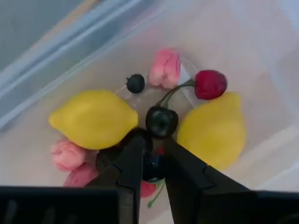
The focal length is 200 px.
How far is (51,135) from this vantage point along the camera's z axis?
17.9 cm

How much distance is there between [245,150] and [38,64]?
0.201 meters

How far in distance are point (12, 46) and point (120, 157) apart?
17.2 centimetres

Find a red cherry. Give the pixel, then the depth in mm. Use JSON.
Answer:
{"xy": [210, 84], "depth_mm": 152}

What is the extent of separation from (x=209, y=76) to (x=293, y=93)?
3.26 inches

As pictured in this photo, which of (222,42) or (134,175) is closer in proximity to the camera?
(134,175)

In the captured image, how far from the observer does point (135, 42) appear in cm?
17.9

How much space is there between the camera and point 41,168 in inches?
7.06

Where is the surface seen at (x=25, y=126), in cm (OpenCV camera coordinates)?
(-11.7, 1.4, 17.9)

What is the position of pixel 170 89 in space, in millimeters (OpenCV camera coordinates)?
(17, -19, 173)

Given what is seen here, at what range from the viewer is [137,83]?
0.169 metres

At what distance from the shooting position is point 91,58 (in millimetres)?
179

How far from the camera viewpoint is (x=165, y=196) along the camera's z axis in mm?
181

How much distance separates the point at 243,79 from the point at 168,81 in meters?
0.069

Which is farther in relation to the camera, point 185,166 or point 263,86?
point 263,86

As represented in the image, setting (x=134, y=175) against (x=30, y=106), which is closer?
(x=134, y=175)

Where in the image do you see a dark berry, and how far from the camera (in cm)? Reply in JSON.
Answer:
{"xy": [161, 121], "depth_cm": 15.5}

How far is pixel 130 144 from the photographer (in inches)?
3.78

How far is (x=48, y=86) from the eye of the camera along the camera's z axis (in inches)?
7.03
